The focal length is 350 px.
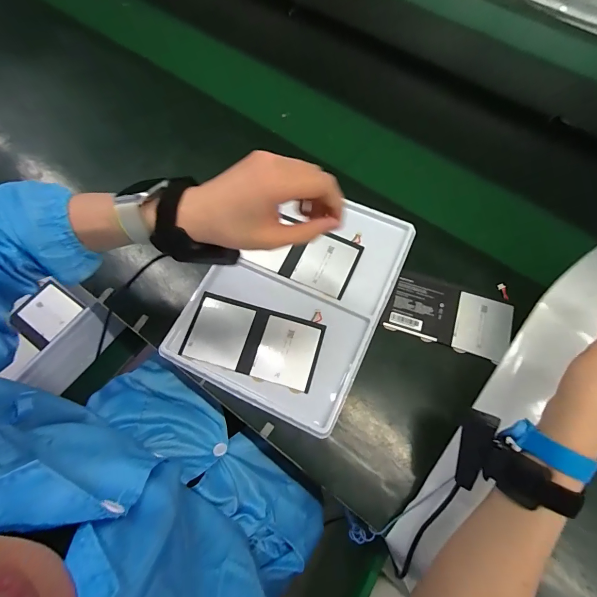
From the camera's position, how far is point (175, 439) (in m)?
0.488

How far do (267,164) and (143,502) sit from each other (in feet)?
0.985

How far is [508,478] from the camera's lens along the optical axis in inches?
11.64

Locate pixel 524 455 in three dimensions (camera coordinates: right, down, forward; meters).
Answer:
(0.190, 0.132, 0.292)

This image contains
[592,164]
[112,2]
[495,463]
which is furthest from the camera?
[112,2]

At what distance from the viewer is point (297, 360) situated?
45.0 centimetres

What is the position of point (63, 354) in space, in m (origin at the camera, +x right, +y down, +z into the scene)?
(-0.404, 0.096, 0.599)

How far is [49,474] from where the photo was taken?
224 millimetres

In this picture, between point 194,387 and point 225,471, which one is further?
point 194,387

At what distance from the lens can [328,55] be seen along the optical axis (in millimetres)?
701

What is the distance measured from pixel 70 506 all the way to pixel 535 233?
2.052 feet

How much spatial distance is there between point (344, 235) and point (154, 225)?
0.939ft

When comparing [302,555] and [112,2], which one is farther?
[112,2]

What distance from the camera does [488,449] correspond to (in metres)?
0.323

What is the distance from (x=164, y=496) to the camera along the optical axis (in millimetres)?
310

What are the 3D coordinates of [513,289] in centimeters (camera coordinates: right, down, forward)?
(29.9, -1.3, 48.5)

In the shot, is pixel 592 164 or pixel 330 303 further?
pixel 592 164

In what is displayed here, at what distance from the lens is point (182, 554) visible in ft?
0.996

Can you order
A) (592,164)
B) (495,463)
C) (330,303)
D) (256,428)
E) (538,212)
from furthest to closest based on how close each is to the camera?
(592,164) → (538,212) → (330,303) → (256,428) → (495,463)

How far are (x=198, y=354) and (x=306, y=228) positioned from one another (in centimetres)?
24.5

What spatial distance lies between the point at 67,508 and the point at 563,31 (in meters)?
1.179

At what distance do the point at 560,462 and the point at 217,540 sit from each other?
30.2cm

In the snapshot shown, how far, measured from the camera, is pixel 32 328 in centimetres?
59.6
